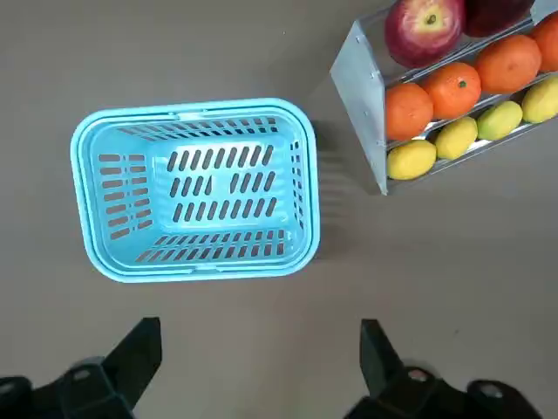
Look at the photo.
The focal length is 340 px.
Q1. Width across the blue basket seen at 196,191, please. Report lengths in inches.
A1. Just about 12.5 inches.

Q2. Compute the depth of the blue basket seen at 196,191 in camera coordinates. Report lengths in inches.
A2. Roughly 24.6 inches.

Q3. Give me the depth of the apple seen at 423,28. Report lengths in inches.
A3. It's 13.3 inches away.

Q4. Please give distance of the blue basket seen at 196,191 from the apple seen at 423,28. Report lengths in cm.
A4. That's roughly 43.9 centimetres.

